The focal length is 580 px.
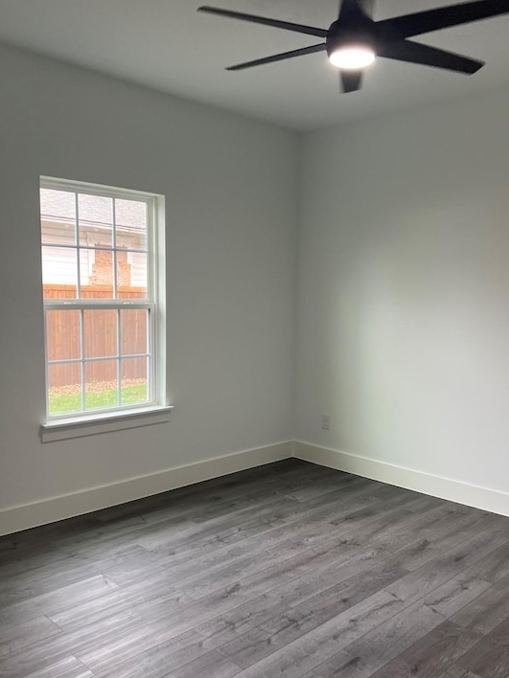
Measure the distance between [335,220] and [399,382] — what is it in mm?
1420

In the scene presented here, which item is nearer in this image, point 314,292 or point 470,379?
point 470,379

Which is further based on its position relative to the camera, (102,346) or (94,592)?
(102,346)

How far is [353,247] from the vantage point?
4654 millimetres

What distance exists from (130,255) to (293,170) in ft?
5.71

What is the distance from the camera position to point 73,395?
377cm

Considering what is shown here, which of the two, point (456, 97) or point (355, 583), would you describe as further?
point (456, 97)

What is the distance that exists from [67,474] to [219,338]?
4.94 feet

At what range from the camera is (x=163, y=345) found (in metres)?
4.16

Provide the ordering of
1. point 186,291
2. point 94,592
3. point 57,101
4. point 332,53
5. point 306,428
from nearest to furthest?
point 332,53
point 94,592
point 57,101
point 186,291
point 306,428

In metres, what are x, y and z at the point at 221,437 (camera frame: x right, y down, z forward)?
(-0.26, 0.78, 4.59)

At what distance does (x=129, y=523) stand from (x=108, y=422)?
662 millimetres

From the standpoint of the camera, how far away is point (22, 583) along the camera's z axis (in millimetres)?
2865

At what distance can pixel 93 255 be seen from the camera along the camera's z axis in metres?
3.83

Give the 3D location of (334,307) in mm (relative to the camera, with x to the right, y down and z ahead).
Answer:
(661, -258, 4817)

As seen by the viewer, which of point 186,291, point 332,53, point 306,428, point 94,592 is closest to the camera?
point 332,53

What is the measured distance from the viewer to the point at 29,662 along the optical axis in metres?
2.27

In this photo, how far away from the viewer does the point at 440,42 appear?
3.08m

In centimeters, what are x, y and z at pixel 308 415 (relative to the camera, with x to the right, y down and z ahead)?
(47, 67, 507)

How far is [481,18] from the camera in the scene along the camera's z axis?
6.56ft

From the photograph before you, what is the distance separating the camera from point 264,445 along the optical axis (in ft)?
16.2

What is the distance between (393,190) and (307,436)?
2.18 metres

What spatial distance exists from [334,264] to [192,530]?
2.42 metres
